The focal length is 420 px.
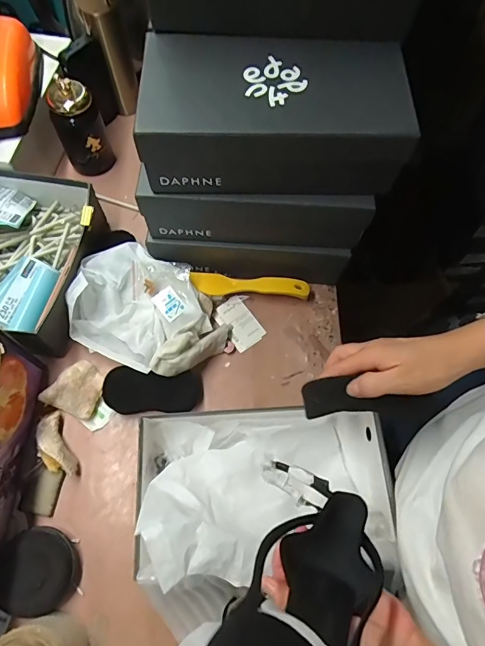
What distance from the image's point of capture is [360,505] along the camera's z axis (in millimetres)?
365

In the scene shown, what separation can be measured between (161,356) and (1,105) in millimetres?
446

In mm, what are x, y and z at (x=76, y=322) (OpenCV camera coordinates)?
(-238, 0, 600)

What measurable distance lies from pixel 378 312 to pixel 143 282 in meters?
0.766

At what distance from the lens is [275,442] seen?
21.80 inches

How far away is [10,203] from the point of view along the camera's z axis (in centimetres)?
64.3

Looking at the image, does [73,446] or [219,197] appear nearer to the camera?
[219,197]

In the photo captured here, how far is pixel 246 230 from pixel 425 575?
44.0 centimetres

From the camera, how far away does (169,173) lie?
48.4cm

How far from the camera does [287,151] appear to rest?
452mm

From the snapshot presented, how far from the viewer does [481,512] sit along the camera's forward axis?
0.314 m

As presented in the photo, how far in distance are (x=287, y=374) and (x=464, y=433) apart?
0.875ft

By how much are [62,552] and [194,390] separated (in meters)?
0.255

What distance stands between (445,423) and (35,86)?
773mm

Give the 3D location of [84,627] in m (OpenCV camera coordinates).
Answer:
(-0.190, 0.365, 0.501)

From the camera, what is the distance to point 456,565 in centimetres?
32.3

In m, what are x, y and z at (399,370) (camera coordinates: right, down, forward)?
(0.143, 0.043, 0.381)

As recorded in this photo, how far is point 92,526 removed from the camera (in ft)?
1.776

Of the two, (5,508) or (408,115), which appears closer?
(408,115)

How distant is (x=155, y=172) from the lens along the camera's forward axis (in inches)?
18.99

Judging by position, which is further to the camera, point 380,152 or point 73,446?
point 73,446

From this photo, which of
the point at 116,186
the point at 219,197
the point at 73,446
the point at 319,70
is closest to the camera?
the point at 319,70

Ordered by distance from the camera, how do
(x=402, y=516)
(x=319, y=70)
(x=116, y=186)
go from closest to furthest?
(x=402, y=516) → (x=319, y=70) → (x=116, y=186)
